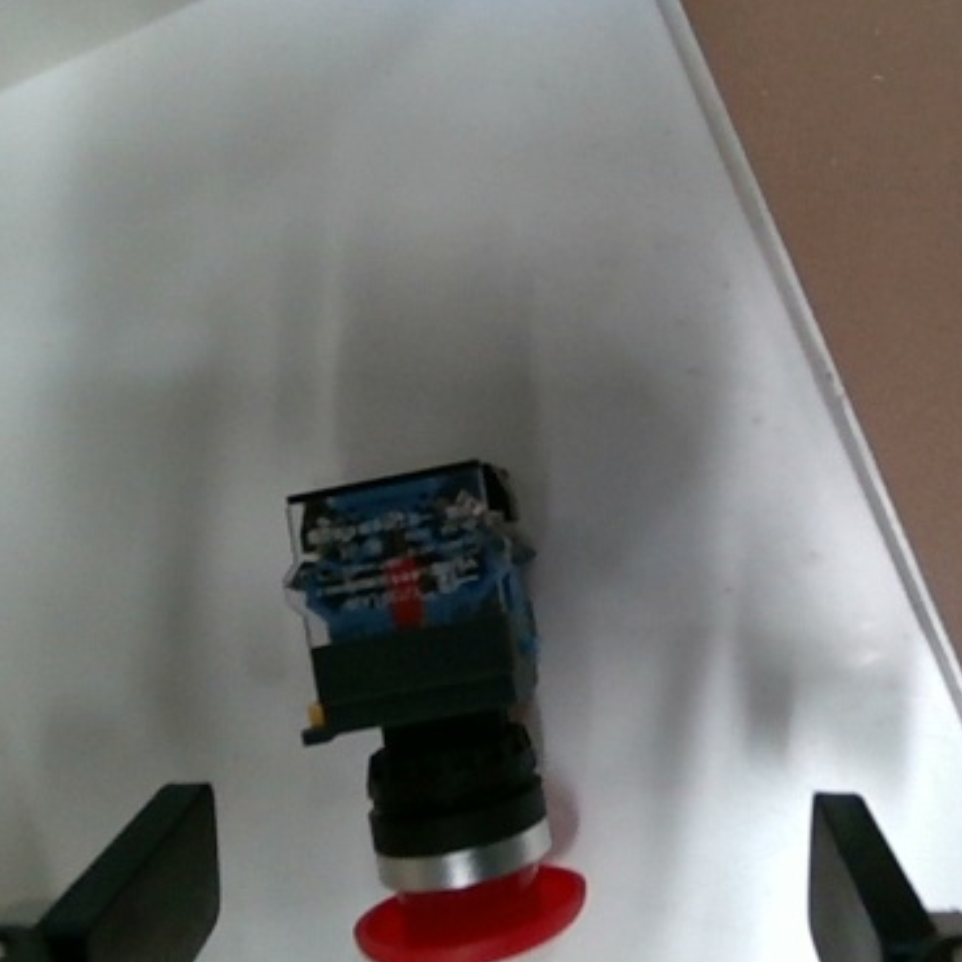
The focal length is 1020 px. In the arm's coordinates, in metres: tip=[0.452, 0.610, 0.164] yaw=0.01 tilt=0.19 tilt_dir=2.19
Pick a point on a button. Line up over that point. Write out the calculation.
Button: pixel (411, 602)
Spot straight below the gripper: (523, 814)
Gap right in the image ≈ -0.018 m
Gap up in the image ≈ 0.035 m
Image right, in the arm's axes = (cos(yaw), sin(yaw)) = (cos(0.01), sin(0.01)) = (1.000, 0.010)
Image up, in the arm's axes = (-sin(yaw), cos(yaw)) = (-0.010, 1.000)
Move = gap right × image right + gap up × image up = -0.018 × (1.000, 0.010) + 0.035 × (-0.010, 1.000) = (-0.018, 0.035) m
Target = tip + move = (0.452, 0.610) + (-0.018, 0.035) = (0.434, 0.645) m
Distance to move = √((-0.018)² + 0.035²) = 0.039 m
Lined up to begin with (within 0.02 m)? 0.039 ≥ 0.02, so no
